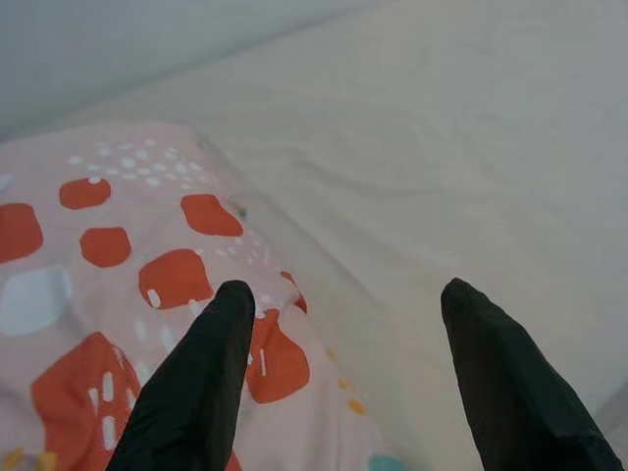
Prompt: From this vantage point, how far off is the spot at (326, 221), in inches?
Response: About 19.7 inches from the camera.

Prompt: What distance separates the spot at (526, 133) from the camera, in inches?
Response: Approximately 22.6 inches.

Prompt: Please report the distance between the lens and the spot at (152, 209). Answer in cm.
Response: 34.6 centimetres or so.

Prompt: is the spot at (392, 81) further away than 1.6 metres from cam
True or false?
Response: false

